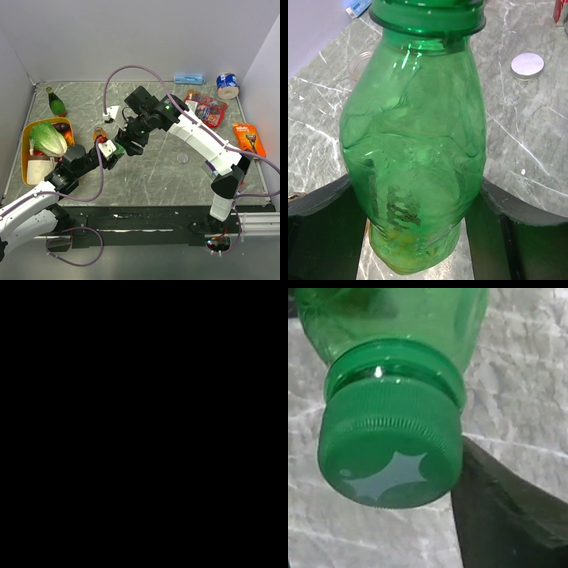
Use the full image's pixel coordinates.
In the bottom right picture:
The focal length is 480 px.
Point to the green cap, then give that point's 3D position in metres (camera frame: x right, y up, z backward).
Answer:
(393, 453), at (-0.007, -0.005, -0.094)

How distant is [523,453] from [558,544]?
358 millimetres

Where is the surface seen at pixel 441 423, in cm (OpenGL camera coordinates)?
(0.2, 0.1, -9.4)

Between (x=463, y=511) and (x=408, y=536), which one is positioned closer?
(x=463, y=511)

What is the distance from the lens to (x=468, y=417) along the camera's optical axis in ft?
1.346

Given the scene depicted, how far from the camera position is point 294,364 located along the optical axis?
1.277 ft

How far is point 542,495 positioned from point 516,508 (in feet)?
0.037

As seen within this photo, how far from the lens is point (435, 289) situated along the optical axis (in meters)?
0.117

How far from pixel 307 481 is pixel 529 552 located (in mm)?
372

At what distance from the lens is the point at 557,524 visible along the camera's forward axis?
0.084 metres

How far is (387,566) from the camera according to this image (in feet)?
1.512

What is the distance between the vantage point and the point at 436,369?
10.4cm

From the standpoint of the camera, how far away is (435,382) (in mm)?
104

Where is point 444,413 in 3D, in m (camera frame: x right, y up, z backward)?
(0.003, 0.003, -0.096)

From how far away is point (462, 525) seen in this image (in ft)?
0.446

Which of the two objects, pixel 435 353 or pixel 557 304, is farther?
pixel 557 304

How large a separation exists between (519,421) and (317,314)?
0.992 feet
